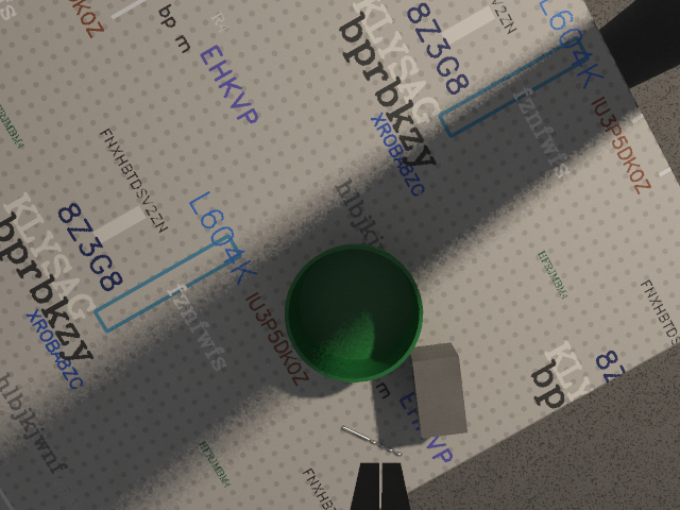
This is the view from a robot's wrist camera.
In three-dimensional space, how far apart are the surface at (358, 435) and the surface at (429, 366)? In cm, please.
9.7 centimetres

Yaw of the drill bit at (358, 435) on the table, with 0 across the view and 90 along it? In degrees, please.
26 deg

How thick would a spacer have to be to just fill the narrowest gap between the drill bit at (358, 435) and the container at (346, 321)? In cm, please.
5.3 centimetres

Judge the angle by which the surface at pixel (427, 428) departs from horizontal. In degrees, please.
0 deg

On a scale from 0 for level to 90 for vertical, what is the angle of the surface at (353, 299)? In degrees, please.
0 deg

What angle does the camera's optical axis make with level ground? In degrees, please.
85 deg

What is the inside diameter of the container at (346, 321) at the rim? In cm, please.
9.5 centimetres

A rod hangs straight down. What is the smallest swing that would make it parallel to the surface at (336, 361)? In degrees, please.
4 deg

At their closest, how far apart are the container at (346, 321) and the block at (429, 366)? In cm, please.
0.6 centimetres

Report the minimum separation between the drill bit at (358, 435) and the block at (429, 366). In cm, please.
3.2 centimetres

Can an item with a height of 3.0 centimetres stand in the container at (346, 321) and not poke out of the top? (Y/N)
Y

